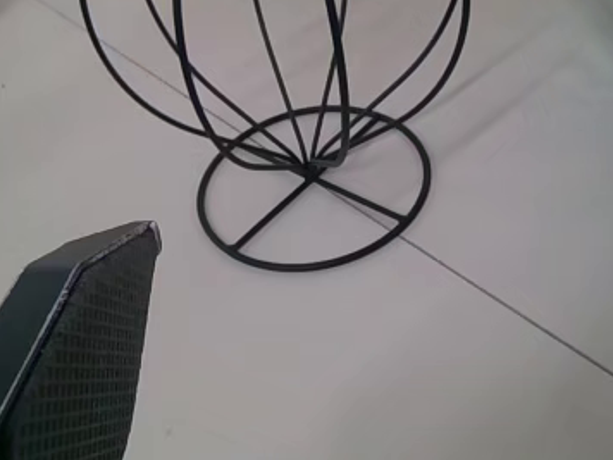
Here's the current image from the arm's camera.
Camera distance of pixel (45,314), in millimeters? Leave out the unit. 69
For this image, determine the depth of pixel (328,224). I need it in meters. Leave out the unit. 0.323
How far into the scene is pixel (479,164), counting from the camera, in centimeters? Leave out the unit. 33.1
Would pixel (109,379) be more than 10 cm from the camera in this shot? no
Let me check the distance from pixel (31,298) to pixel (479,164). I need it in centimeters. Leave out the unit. 28.6
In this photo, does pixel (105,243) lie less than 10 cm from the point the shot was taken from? yes
